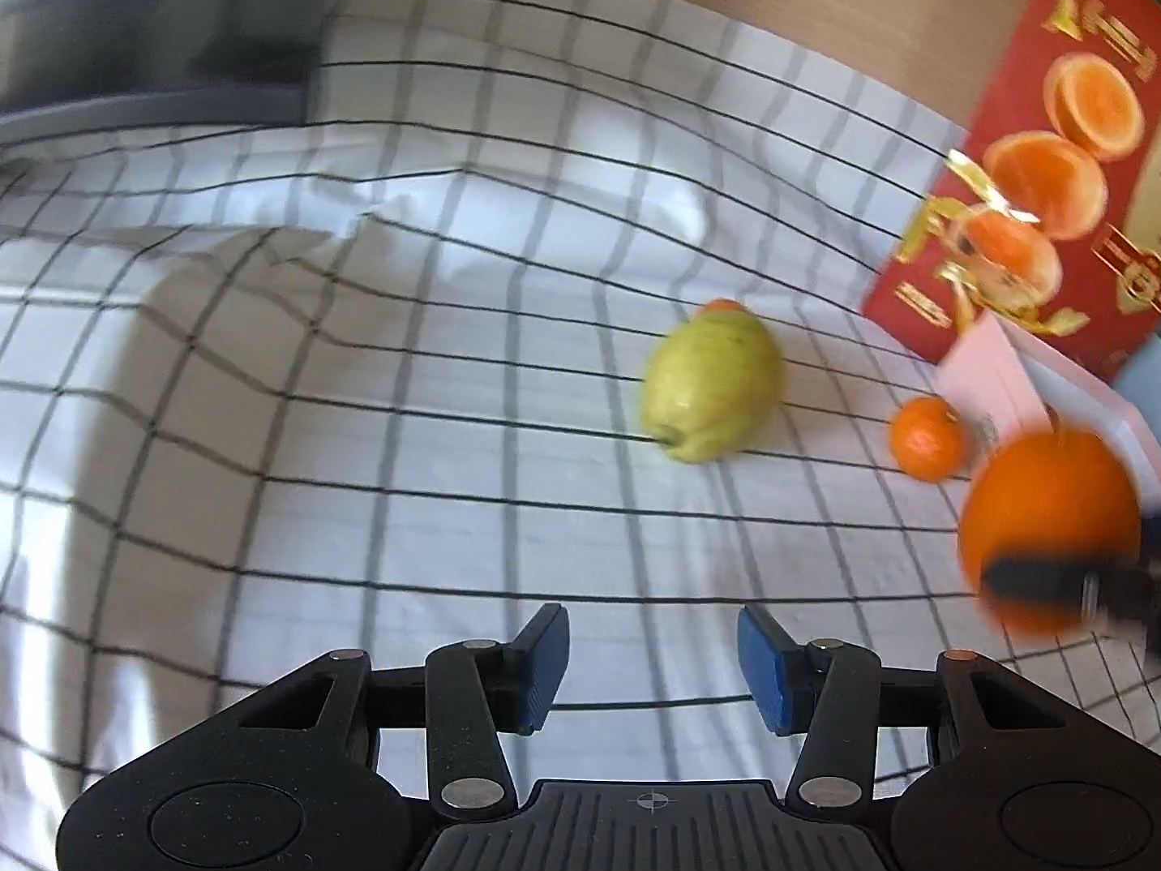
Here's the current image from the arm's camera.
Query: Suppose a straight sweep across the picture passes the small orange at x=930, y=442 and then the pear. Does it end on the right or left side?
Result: left
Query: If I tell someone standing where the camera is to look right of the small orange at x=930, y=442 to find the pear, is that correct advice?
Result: no
